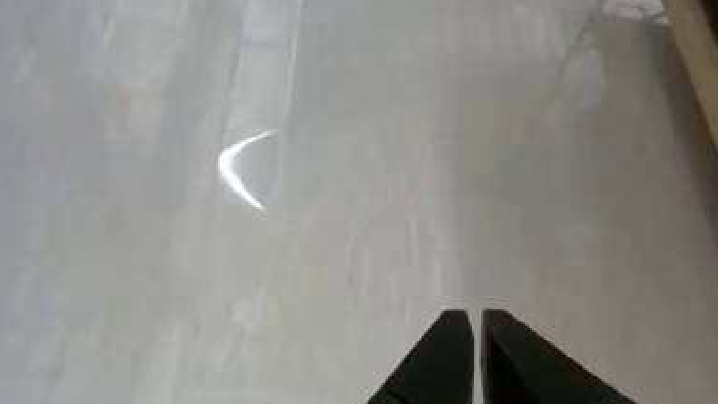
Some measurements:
What's the camera's distance to the spot at pixel (171, 300)?
Answer: 10.5 inches
Given 6.6 inches, is the spot at pixel (609, 247) nearer the camera than that?
Answer: No
Could you work out the distance between the spot at pixel (292, 340) and the spot at pixel (609, 247)?
Answer: 6.7 inches
